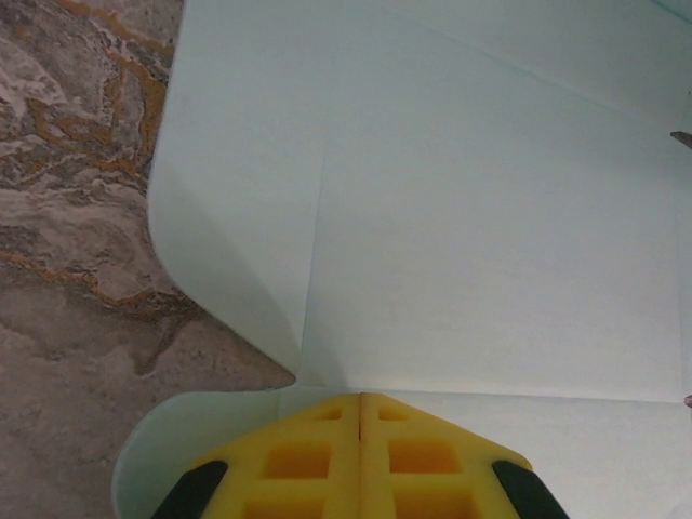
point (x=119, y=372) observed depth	8.0 cm
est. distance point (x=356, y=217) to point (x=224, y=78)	4.4 cm
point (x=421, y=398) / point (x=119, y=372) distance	6.8 cm
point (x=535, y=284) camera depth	12.7 cm
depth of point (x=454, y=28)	12.7 cm
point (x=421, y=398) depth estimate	10.6 cm
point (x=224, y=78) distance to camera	9.6 cm
